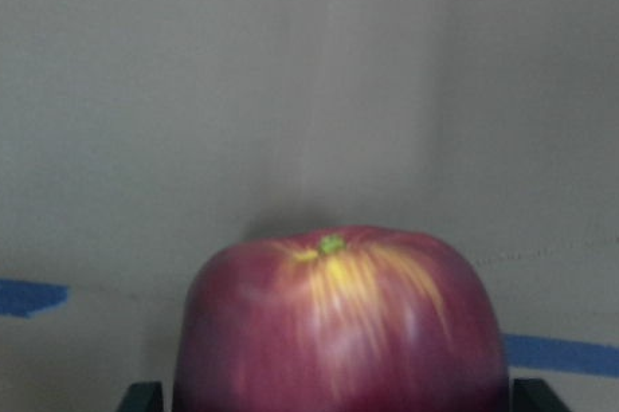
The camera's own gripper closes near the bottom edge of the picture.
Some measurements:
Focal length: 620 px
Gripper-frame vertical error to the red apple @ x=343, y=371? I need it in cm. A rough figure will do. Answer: Jog 2 centimetres up.
